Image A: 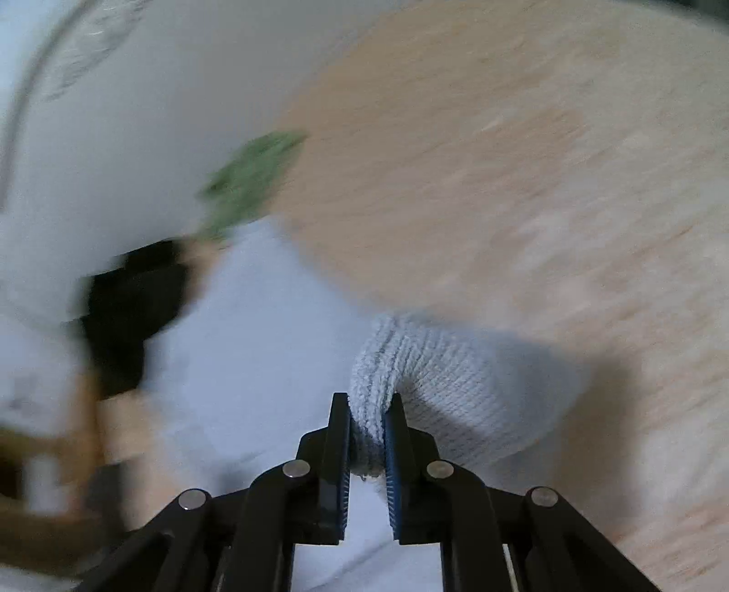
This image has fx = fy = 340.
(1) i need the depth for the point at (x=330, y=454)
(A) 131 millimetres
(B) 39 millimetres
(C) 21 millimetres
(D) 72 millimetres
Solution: (D) 72 millimetres
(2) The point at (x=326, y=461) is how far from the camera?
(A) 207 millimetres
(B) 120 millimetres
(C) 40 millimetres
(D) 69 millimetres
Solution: (D) 69 millimetres
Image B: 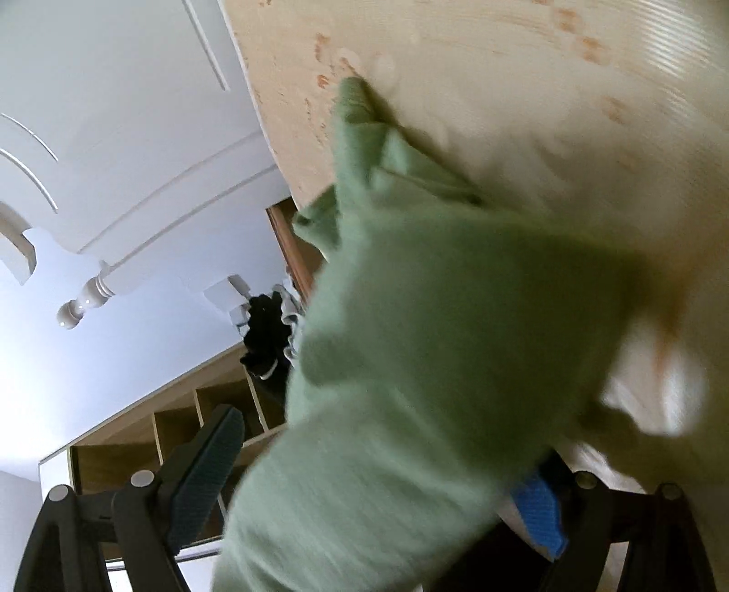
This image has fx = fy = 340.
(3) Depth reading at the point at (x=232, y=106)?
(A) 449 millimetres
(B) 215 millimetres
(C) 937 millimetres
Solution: (A) 449 millimetres
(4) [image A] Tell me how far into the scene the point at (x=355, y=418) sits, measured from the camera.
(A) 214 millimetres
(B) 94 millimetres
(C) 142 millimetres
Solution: (B) 94 millimetres
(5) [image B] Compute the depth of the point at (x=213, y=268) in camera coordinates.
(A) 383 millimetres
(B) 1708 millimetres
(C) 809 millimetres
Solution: (C) 809 millimetres
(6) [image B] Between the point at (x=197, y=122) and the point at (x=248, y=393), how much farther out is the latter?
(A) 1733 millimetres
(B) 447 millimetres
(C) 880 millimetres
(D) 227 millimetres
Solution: (C) 880 millimetres
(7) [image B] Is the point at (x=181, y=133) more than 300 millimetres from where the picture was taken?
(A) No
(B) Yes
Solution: (B) Yes
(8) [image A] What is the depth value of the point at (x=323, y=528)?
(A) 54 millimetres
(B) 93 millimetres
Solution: (A) 54 millimetres
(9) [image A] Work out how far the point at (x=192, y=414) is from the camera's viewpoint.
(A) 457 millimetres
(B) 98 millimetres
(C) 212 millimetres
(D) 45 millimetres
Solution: (A) 457 millimetres
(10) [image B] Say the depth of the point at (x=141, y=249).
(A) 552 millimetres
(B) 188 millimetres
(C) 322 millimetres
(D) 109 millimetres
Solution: (A) 552 millimetres
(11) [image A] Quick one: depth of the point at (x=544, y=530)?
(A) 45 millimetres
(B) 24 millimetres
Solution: (A) 45 millimetres
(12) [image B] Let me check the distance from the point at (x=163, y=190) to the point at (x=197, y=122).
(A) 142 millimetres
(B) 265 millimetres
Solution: (A) 142 millimetres
